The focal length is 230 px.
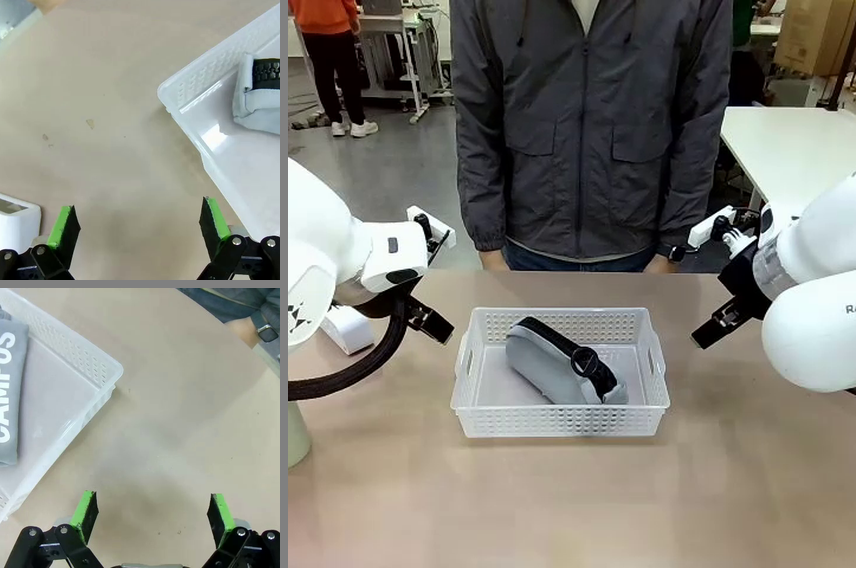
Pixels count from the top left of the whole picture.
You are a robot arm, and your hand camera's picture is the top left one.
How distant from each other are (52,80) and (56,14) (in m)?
0.112

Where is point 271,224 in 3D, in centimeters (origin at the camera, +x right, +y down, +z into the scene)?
(15.3, 9.4, 21.8)

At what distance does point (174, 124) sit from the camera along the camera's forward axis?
0.245 metres

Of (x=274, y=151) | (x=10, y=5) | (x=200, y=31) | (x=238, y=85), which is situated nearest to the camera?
(x=238, y=85)

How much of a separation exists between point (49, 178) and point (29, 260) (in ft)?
0.586

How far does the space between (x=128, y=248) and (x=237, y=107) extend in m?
0.190

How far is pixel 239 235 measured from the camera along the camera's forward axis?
94 millimetres

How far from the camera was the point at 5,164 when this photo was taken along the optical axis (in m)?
0.261

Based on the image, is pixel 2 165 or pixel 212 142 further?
pixel 2 165

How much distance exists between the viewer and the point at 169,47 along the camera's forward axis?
258 mm

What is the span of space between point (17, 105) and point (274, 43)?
0.351m

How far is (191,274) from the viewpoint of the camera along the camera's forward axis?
0.220 m

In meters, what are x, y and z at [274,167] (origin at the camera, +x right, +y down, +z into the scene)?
(0.153, 0.030, 0.226)

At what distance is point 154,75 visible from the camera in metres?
0.255

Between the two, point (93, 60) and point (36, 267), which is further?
point (93, 60)

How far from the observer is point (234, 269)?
2.88 inches

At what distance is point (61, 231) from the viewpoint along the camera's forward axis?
0.346 feet
